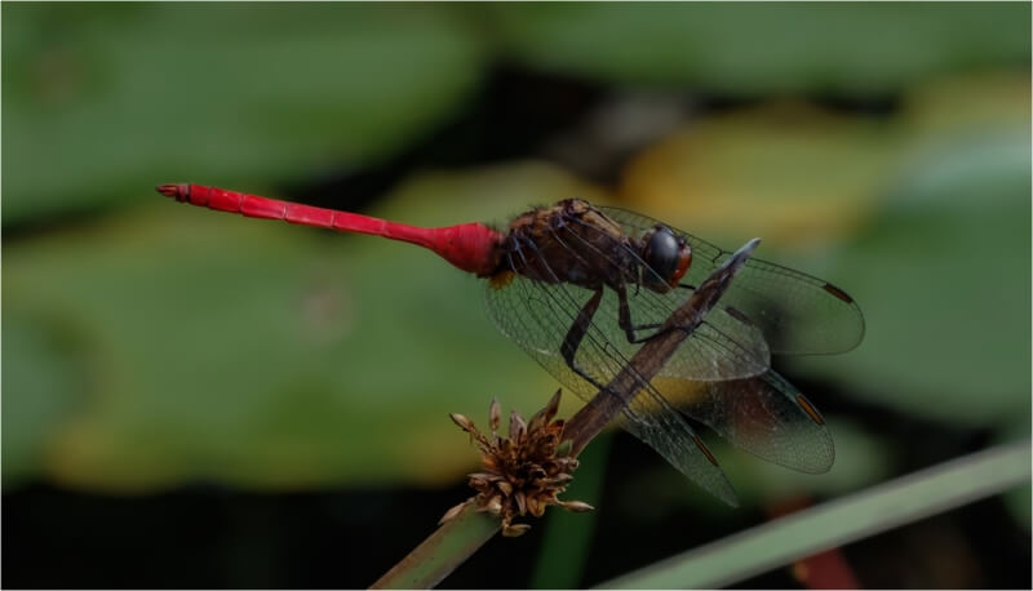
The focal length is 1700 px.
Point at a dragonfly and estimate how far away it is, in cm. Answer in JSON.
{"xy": [623, 307], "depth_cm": 15.5}
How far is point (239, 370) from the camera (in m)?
0.18
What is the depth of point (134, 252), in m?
0.20
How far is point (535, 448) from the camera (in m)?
0.12
